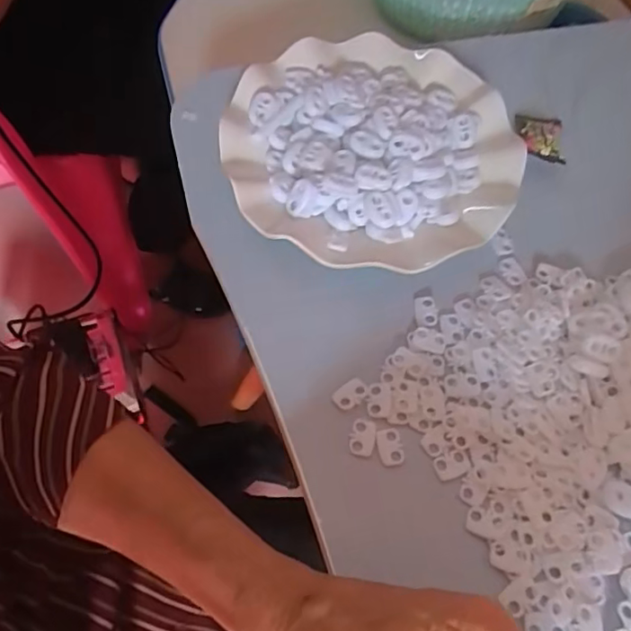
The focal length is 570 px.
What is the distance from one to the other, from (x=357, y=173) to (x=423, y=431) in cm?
14.7

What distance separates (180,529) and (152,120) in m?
0.579

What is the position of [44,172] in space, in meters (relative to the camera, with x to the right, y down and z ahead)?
(-0.377, -0.199, 0.792)

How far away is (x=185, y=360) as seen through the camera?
1.093 metres

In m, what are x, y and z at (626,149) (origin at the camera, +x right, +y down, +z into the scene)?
(0.214, -0.114, 0.392)

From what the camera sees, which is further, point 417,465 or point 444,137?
point 444,137

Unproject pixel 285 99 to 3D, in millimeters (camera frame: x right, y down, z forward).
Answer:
(-19, -135, 357)

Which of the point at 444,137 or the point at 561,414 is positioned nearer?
the point at 561,414

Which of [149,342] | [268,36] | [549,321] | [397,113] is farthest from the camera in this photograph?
[149,342]

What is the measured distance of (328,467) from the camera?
0.919 feet

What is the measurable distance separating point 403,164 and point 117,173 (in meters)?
0.576

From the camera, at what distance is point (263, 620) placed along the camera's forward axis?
208 millimetres

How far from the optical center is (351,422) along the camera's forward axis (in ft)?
0.940

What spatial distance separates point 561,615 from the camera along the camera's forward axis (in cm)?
24.8

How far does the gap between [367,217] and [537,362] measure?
12.0cm

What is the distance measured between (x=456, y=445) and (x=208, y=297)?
85.8cm

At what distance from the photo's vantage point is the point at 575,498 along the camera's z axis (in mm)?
273

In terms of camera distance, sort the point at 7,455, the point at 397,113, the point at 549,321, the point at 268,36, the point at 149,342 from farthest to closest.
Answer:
the point at 149,342
the point at 268,36
the point at 397,113
the point at 549,321
the point at 7,455

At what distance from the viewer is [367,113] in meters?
0.345

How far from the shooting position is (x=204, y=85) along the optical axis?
380 mm

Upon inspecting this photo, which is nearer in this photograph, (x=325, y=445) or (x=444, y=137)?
(x=325, y=445)

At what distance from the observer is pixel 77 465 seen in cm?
26.6

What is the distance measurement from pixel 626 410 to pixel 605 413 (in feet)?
0.037
